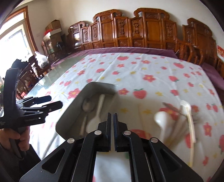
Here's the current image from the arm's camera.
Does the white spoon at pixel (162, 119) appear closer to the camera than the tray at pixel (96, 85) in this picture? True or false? True
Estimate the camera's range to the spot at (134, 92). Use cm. Roughly 30.6 centimetres.
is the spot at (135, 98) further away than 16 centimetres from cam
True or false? True
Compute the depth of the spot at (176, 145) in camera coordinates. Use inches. It's roughly 5.7 inches from the lens.
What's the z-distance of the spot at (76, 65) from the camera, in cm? Roughly 61.1 centimetres.
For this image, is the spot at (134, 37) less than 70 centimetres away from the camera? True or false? False
